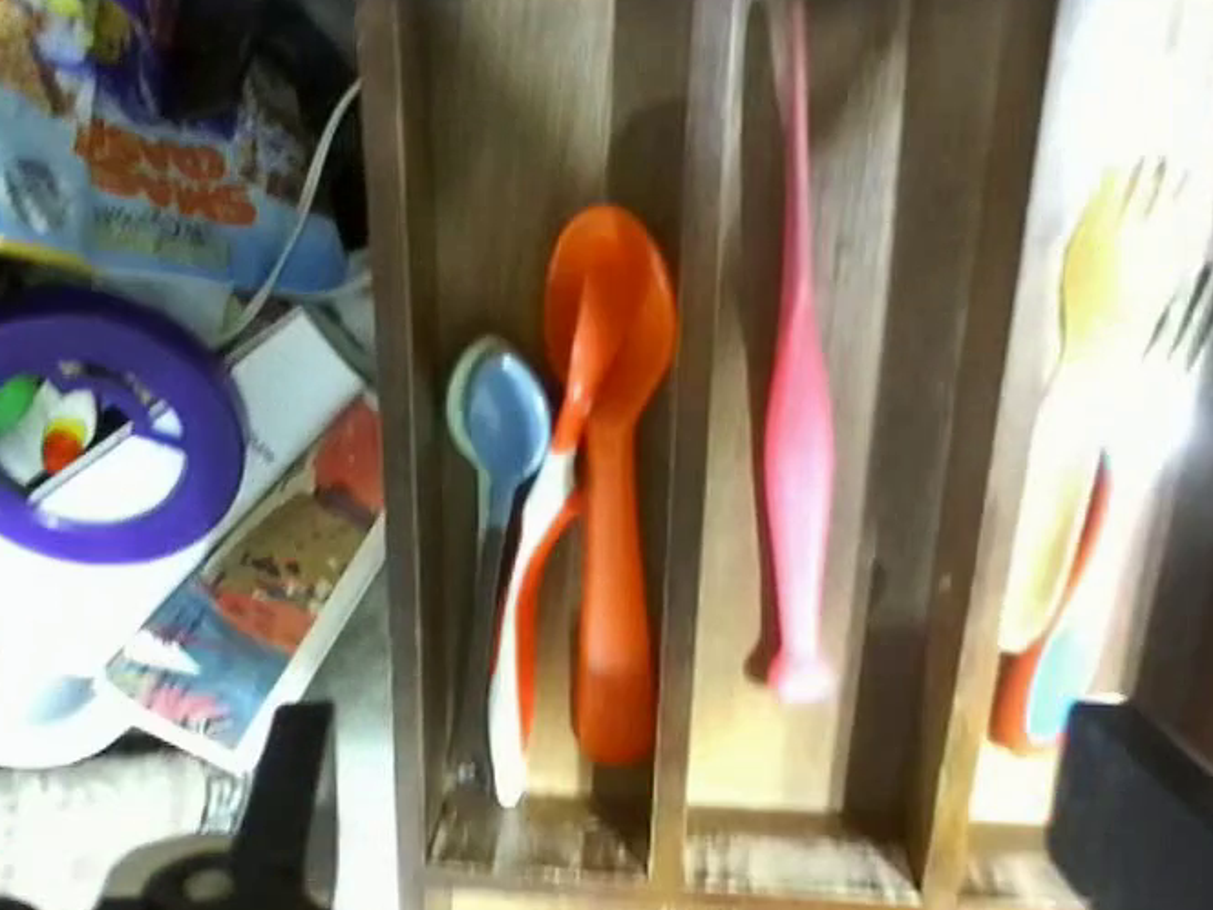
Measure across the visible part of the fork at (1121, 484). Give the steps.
True span: about 12.9 cm
Endpoints: (1017, 748), (1210, 262)
Span in pixels = sqrt((1210 - 1017)^2 + (748 - 262)^2) = 523 px
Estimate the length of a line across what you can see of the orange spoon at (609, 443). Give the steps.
True span: about 14.6 cm
Endpoints: (609, 205), (609, 762)
Span in pixels = 762 - 205 = 557 px
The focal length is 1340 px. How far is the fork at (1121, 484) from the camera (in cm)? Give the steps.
Distance = focal length * true span / span in pixels = 1340 * 12.9 / 523 = 33.1 cm
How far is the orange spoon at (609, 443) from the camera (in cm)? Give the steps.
Distance = focal length * true span / span in pixels = 1340 * 14.6 / 557 = 35.1 cm
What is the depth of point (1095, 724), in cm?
15.2
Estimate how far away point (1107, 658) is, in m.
0.354
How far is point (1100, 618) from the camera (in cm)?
34.4
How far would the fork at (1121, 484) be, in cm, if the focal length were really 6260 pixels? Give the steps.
Distance = focal length * true span / span in pixels = 6260 * 12.9 / 523 = 154.4 cm
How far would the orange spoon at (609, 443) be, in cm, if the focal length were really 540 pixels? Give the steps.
Distance = focal length * true span / span in pixels = 540 * 14.6 / 557 = 14.2 cm
